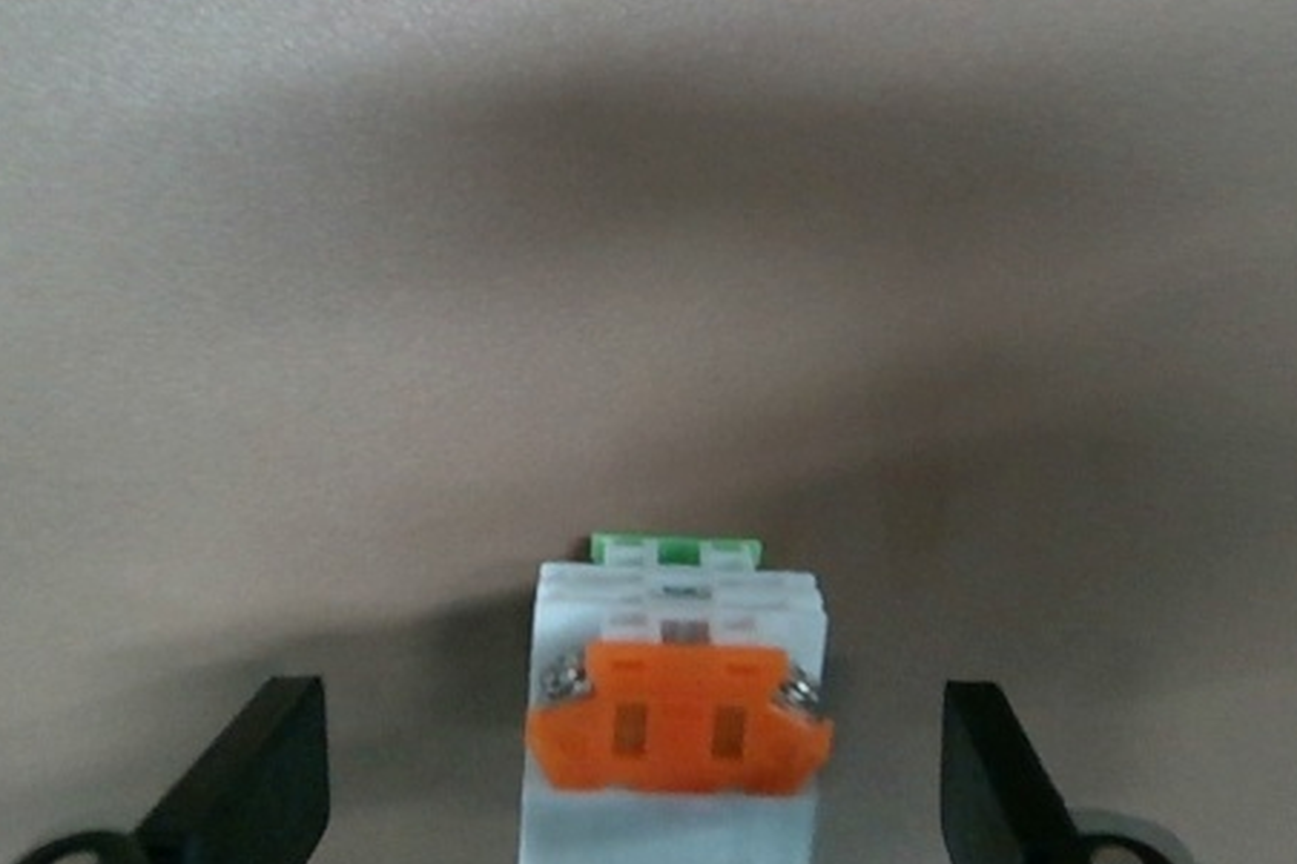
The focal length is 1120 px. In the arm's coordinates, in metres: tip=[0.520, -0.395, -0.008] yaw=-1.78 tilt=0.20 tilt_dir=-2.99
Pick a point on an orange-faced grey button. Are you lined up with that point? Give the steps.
Orange-faced grey button: at (675, 767)
Where the gripper would land: (636, 711)
Offset right in the picture ≈ 0.004 m
Offset up in the picture ≈ 0.009 m (as if seen from straight overhead; perspective puts the point's pixel below the landing spot)
Picture right, in the arm's axes = (cos(yaw), sin(yaw)) = (cos(-1.78), sin(-1.78)) = (-0.208, -0.978)
Picture up, in the arm's axes = (-sin(yaw), cos(yaw)) = (0.978, -0.208)
Move = offset right · picture right + offset up · picture up = 0.004 · (-0.208, -0.978) + 0.009 · (0.978, -0.208) = (0.008, -0.006) m
Goal = tip + move = (0.520, -0.395) + (0.008, -0.006) = (0.528, -0.401) m
Distance to move = √(0.008² + (-0.006)²) = 0.010 m
Lined up (within 0.02 m)? 0.010 < 0.02, so yes
